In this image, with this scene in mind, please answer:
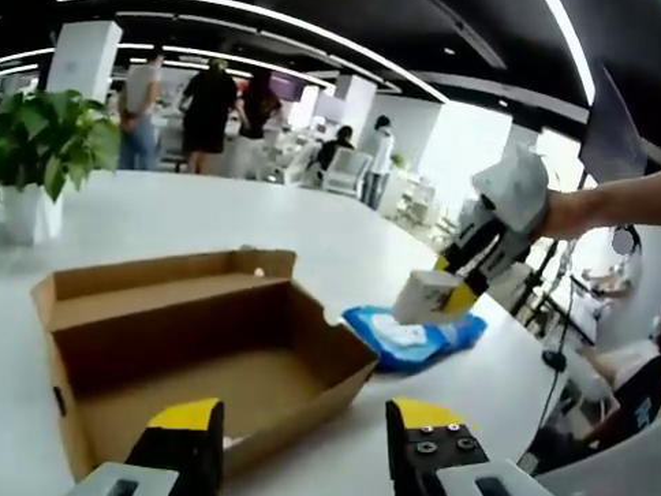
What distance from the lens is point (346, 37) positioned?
418.9 cm

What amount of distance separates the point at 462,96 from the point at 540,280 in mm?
5510

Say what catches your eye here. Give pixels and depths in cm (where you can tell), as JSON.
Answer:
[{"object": "brown cardboard shoe box", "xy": [202, 360], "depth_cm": 29.6}, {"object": "packet", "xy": [425, 299], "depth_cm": 29.9}, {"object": "blue pack", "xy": [407, 339], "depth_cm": 41.4}, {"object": "potted plant", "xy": [33, 148]}]

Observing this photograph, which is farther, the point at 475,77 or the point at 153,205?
the point at 475,77

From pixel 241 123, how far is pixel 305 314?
2.75m

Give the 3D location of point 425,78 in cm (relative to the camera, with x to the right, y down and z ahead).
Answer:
(195.6, -343.9, 488.2)

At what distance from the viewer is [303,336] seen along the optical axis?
345 millimetres

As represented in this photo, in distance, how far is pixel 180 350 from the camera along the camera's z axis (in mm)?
274

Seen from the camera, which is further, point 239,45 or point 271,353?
point 239,45

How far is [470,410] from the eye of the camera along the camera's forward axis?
13.70 inches

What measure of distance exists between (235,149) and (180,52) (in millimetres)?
4391

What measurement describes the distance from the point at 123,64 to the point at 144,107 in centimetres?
445.0

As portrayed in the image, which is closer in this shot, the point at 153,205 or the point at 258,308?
the point at 258,308

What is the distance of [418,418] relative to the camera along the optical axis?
85 millimetres

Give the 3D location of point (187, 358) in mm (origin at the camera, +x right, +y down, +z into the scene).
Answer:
(-164, 125, 285)

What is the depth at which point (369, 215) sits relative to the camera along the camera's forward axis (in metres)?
1.18

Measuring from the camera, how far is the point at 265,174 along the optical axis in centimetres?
294.5

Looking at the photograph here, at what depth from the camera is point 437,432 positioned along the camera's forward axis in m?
0.07
